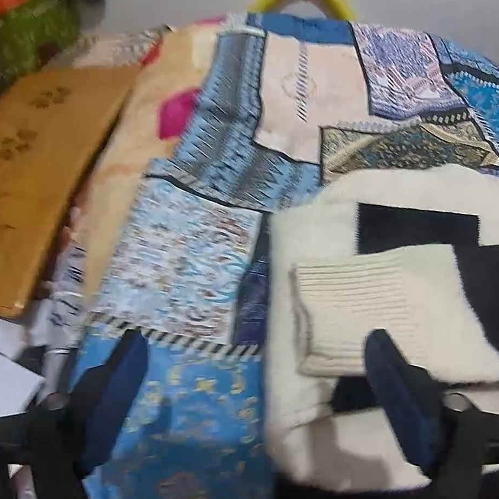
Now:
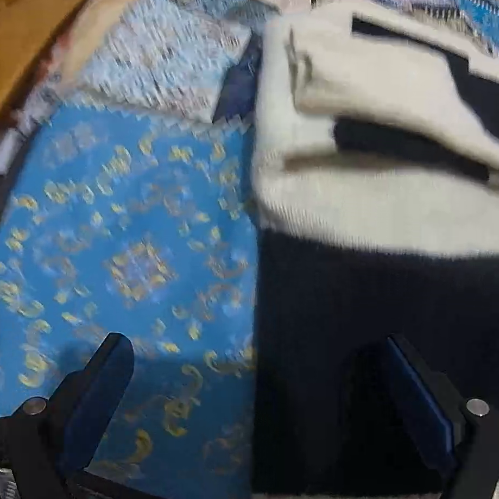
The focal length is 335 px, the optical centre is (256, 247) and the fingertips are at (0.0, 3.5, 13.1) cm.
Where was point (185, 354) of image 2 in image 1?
out of view
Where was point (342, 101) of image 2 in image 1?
[341, 370]
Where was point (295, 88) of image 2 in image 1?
[298, 346]
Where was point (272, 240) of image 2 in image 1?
[284, 481]
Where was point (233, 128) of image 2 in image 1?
[249, 355]
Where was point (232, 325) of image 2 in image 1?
out of view
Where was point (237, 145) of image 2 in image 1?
[254, 376]
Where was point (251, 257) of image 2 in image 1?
[270, 494]
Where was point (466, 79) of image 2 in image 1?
[474, 264]
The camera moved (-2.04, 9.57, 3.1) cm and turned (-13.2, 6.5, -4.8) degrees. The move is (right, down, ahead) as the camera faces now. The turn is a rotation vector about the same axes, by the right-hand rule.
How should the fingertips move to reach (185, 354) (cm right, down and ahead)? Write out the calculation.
Same point in image 1: out of view, so can't triangulate
Estimated depth ≈ 13.7 cm
Right of the camera ≈ -3.1 cm
Down from the camera ≈ 4.6 cm
From the fingertips = (right, down, depth) - fingertips = (-3.1, 4.6, 13.7) - (0.0, 3.5, 13.1) = (-3.1, 1.1, 0.6) cm
If I closed now, would that point be between the fingertips? maybe
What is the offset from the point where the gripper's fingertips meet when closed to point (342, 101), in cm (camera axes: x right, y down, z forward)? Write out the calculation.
Same point in image 1: (341, 370)
Lens distortion: too large to triangulate
Estimated depth ≈ 14.5 cm
Right of the camera ≈ 4.1 cm
Down from the camera ≈ -6.9 cm
From the fingertips = (right, down, depth) - fingertips = (4.1, -6.9, 14.5) - (0.0, 3.5, 13.1) = (4.1, -10.4, 1.4) cm
If I closed now, would that point be between the fingertips? no
